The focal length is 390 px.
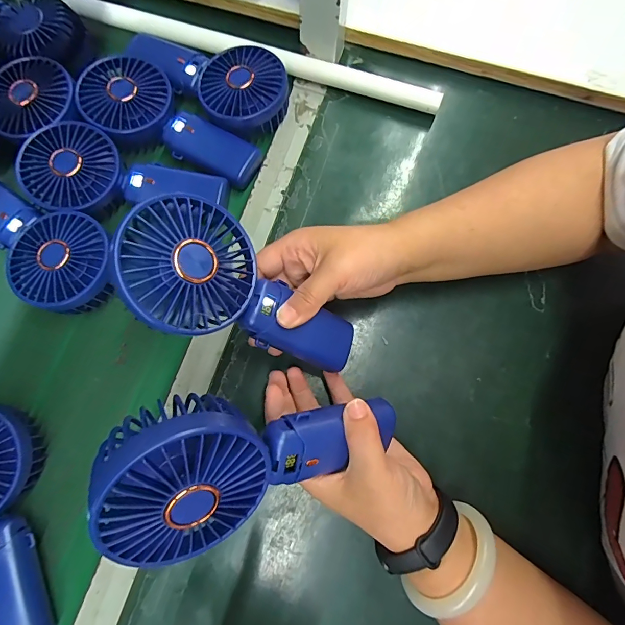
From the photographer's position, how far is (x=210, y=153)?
37.4 centimetres

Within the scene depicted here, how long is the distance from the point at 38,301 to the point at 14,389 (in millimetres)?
84

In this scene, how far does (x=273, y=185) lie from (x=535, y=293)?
0.907 ft

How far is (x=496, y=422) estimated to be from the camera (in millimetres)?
338

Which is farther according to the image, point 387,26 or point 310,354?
point 387,26

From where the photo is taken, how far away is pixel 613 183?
0.959 ft

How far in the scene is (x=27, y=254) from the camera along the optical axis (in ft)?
1.088

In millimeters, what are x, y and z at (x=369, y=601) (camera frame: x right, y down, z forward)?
(46, 229, 307)

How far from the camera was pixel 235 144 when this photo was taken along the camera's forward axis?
1.250ft

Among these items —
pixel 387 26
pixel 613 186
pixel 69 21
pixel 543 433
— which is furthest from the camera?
pixel 387 26

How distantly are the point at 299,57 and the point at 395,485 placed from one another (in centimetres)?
40.7

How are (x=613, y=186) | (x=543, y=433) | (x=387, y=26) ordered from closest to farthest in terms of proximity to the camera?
1. (x=613, y=186)
2. (x=543, y=433)
3. (x=387, y=26)

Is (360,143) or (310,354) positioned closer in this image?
(310,354)

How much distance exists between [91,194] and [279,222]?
6.68 inches

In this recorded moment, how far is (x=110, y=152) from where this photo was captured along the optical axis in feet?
1.171

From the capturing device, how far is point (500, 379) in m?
0.347

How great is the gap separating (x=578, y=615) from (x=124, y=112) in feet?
1.768

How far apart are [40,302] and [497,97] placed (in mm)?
491

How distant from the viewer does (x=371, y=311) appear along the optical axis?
35.7cm

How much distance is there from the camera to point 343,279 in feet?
0.868

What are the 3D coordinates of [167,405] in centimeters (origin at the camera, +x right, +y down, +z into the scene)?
(-12.7, 8.1, 33.7)

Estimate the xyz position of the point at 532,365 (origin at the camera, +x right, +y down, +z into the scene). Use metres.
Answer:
(0.200, 0.048, 0.351)

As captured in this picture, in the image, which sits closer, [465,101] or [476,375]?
[476,375]
